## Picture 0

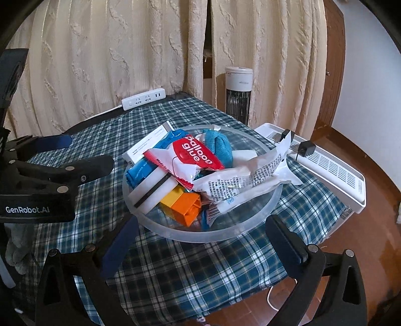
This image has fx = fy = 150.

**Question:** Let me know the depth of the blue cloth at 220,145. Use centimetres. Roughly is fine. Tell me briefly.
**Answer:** Estimated at 20 centimeters.

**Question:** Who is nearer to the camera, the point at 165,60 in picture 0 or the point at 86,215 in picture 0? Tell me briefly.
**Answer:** Going with the point at 86,215 in picture 0.

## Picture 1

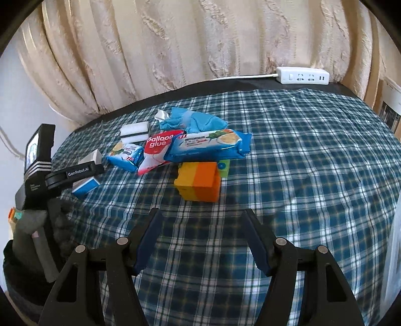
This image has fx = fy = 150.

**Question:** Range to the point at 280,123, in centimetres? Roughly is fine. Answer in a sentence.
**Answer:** It's 22 centimeters away.

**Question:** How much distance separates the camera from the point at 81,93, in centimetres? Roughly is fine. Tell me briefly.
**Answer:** 38 centimeters, roughly.

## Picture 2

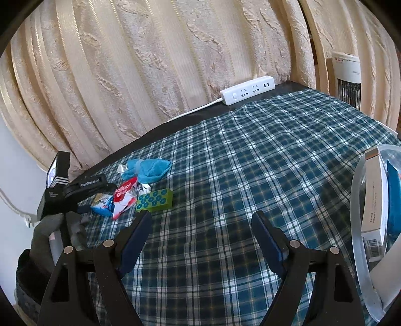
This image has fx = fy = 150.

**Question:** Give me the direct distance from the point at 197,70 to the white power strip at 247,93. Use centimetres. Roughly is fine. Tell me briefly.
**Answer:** Looks like 17 centimeters.

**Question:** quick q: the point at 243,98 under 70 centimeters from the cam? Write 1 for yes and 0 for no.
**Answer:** 1

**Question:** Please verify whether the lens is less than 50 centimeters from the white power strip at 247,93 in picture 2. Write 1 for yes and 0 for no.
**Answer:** 1

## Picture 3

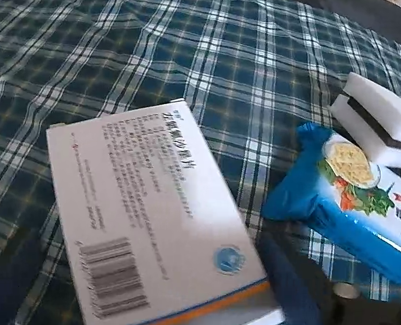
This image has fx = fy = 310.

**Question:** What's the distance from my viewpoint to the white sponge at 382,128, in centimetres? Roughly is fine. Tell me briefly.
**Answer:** Around 13 centimeters.

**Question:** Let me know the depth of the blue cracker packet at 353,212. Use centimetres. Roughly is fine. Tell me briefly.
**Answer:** 12 centimeters from the camera.

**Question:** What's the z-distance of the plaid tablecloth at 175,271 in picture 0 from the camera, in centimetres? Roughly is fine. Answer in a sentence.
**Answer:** It's about 14 centimeters away.

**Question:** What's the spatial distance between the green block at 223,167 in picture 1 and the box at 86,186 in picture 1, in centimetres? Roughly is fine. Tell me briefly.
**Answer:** Best guess: 24 centimeters.

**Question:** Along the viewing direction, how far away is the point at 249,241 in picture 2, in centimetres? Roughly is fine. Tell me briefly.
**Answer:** Roughly 14 centimeters from the viewpoint.

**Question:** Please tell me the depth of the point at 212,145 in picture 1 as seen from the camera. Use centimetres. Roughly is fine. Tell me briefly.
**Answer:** Estimated at 16 centimeters.

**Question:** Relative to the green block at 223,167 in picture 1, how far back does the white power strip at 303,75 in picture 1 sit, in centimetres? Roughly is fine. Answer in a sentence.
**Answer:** It's 12 centimeters deeper.

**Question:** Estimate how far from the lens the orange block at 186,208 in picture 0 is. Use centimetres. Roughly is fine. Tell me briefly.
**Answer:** Around 16 centimeters.

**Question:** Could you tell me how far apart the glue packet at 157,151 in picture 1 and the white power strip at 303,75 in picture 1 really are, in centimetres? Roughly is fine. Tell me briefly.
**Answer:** roughly 43 centimeters

